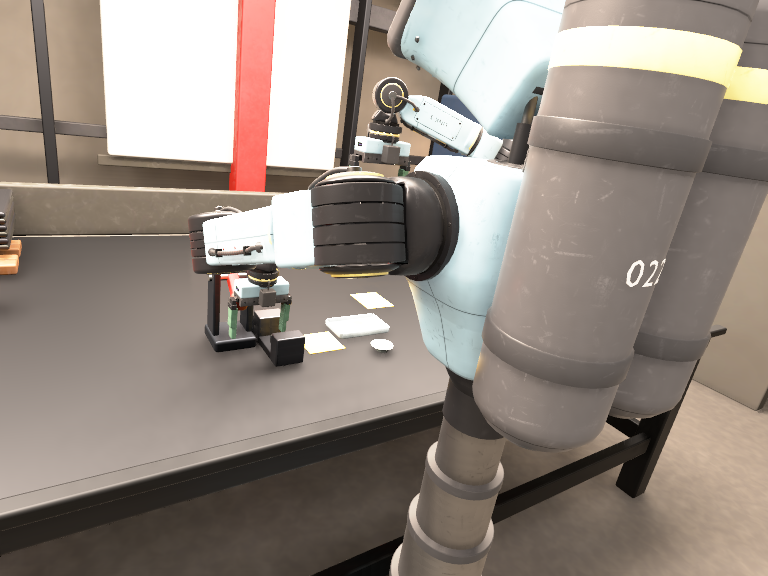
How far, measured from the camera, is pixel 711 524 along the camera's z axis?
1941 millimetres

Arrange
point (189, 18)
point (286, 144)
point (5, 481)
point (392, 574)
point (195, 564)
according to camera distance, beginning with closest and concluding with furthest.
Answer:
point (5, 481)
point (392, 574)
point (195, 564)
point (189, 18)
point (286, 144)

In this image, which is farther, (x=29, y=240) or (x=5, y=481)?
(x=29, y=240)

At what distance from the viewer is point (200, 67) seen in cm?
313.2

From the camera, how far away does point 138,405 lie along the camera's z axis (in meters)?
0.907

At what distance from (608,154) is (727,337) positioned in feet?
10.841

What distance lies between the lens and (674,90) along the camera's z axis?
1.154 feet

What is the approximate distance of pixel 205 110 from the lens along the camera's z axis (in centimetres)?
324.1

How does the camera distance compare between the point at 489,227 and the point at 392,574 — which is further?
the point at 392,574

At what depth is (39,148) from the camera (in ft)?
10.375

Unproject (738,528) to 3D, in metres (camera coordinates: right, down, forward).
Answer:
(1.436, 0.974, 1.942)

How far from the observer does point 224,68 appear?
10.528 ft

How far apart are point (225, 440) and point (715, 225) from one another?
79.0 centimetres

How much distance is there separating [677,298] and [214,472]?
700mm

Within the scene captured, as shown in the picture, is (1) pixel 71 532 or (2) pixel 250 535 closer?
(1) pixel 71 532

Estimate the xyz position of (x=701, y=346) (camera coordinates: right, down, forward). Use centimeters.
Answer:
(35.0, 6.4, 52.8)

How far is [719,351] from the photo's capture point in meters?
3.035

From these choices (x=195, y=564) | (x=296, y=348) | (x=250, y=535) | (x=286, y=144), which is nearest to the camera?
(x=296, y=348)

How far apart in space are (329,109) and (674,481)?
3.228m

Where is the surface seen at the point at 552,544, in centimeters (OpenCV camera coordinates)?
(60.8, 92.5, 172.9)

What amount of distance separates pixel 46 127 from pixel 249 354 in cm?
253.6

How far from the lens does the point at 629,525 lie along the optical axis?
1.870m

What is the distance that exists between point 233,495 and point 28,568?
59.6 cm
